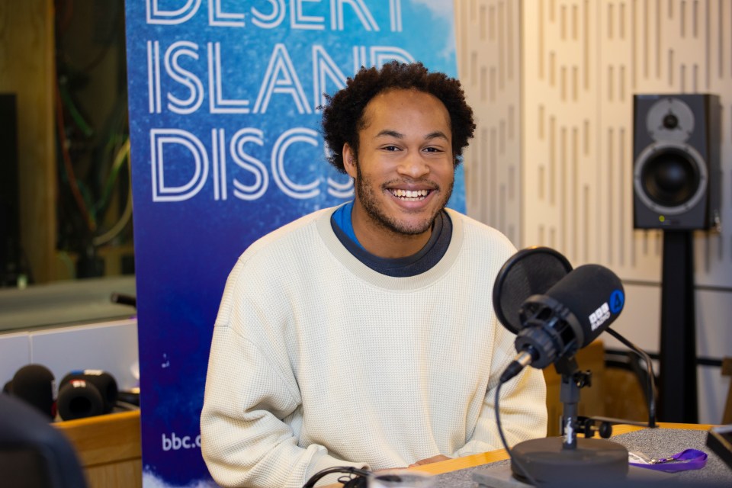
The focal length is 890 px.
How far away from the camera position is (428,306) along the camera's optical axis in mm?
1896

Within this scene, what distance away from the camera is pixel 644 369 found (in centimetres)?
371

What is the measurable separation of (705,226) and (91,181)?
3.37 metres

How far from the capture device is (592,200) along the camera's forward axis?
13.9ft

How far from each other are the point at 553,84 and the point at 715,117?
2.78ft

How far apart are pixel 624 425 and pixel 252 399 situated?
71 centimetres

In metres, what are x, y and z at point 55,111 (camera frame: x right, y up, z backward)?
(-1.73, 0.74, -4.96)

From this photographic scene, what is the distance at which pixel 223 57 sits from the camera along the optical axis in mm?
2535

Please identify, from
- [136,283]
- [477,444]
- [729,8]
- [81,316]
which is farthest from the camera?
[729,8]

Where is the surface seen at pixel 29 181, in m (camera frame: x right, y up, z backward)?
(-1.85, 0.35, -4.89)

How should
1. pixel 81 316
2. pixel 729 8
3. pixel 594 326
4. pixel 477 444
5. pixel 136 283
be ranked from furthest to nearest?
pixel 729 8 > pixel 81 316 > pixel 136 283 > pixel 477 444 > pixel 594 326

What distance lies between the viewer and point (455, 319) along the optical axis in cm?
191

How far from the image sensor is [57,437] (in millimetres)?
592

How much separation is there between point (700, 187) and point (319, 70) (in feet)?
5.77

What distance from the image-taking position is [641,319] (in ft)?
13.6

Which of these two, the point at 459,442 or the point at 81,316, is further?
the point at 81,316

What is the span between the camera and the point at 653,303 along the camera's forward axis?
13.5ft

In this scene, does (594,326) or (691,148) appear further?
(691,148)

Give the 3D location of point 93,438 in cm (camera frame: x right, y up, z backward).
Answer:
(-74, -53, -242)

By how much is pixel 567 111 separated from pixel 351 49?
1851 millimetres

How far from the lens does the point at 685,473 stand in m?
1.40

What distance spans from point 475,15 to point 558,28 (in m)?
0.58

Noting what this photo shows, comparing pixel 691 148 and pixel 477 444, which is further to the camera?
pixel 691 148
